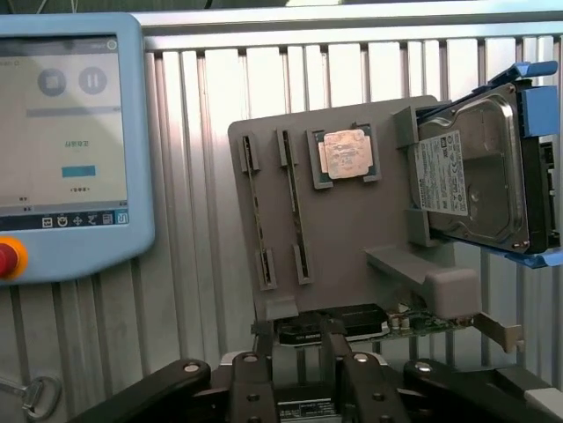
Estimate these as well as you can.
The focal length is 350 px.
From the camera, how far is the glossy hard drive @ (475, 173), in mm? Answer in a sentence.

Seen from the camera, the glossy hard drive @ (475, 173) lies at a depth of 232 millimetres.

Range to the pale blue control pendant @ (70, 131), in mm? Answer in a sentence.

The estimated depth of the pale blue control pendant @ (70, 131) from the camera is 298 millimetres.

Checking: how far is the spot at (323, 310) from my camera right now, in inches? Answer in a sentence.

The camera is separated from the spot at (323, 310) by 12.6 inches.

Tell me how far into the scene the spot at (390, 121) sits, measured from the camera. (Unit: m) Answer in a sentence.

Relative to the camera, the spot at (390, 121) sits at a depth of 0.337 metres.

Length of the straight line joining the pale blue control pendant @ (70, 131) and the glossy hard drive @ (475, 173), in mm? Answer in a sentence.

The actual distance between the pale blue control pendant @ (70, 131) and the glossy hard drive @ (475, 173) is close to 324 millimetres.

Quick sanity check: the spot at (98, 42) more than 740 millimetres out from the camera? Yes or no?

no

